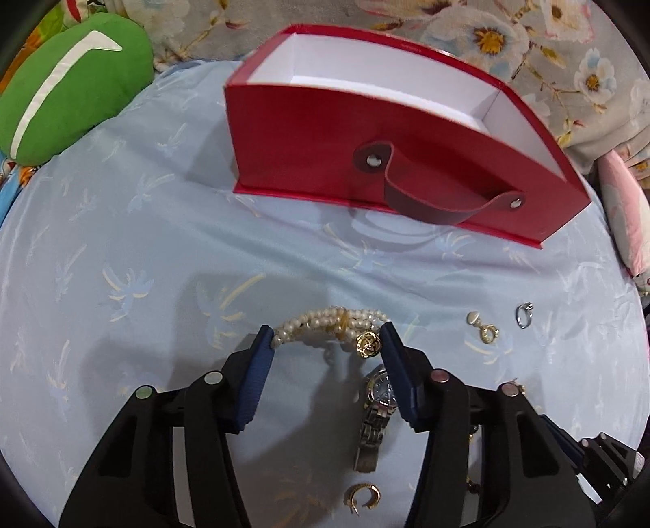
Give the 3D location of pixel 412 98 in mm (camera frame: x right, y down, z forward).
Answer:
(130, -245, 297)

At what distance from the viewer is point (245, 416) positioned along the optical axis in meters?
0.071

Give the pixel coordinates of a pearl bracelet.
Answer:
(325, 323)

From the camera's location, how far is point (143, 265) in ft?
0.466

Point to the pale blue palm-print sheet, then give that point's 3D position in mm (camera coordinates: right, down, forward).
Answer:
(121, 252), at (-154, -9, 144)

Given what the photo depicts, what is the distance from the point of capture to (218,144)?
21.4 cm

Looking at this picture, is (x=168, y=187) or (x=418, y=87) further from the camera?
(x=418, y=87)

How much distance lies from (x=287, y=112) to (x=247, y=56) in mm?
348

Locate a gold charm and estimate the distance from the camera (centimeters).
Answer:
(367, 345), 11.4 centimeters

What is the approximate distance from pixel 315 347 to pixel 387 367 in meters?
0.047

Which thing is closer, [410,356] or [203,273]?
[410,356]

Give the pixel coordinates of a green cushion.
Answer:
[68, 85]

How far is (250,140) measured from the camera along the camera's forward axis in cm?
14.4

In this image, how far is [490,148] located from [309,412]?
193 millimetres

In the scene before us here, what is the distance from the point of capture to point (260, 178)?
17.7 centimetres

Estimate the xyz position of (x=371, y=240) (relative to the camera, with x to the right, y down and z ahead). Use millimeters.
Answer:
(33, -17, 177)

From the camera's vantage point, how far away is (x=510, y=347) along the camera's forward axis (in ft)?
0.480

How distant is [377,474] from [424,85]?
438mm

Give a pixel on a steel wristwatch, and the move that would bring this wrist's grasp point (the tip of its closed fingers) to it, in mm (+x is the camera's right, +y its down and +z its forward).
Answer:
(375, 410), offset (26, 40, -21)

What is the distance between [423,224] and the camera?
0.192 meters

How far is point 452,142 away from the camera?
0.128 meters

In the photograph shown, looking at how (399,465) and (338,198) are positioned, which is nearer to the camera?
(399,465)
